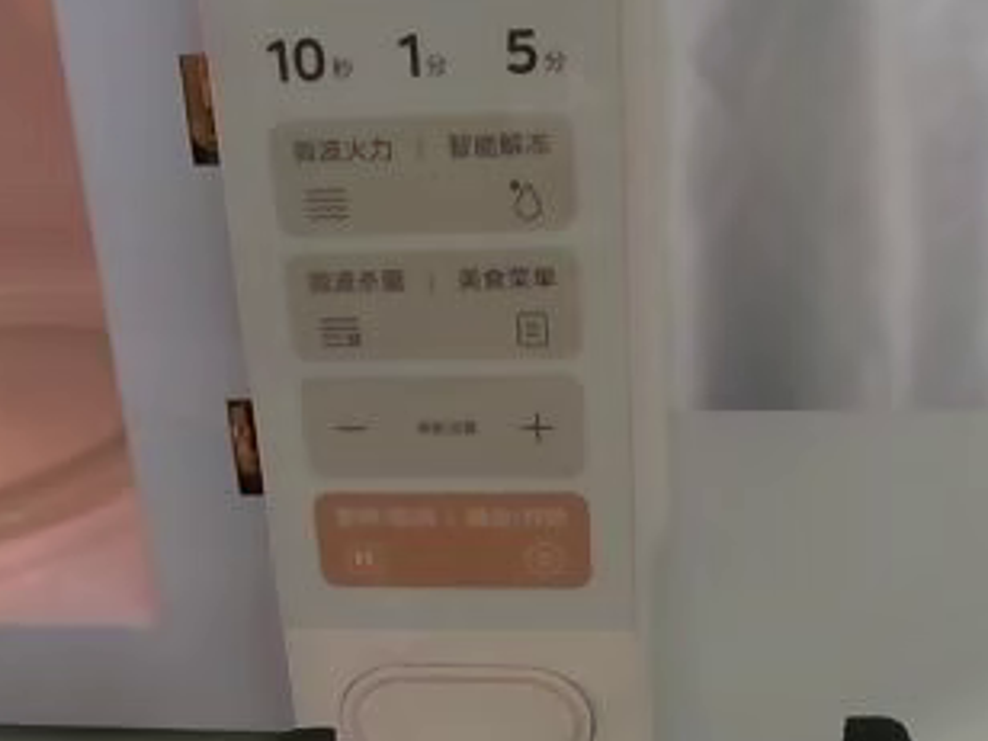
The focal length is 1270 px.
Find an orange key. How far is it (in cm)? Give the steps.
Location: (460, 543)
Endpoints: (319, 540), (588, 540)
Size in pixels = 588 - 319 = 269 px
Physical size: about 5.8 cm
Depth = focal length * physical size / size in pixels = 1270 * 5.8 / 269 = 27.4 cm
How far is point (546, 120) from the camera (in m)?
0.24
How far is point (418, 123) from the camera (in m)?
0.24
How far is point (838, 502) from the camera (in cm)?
46.1
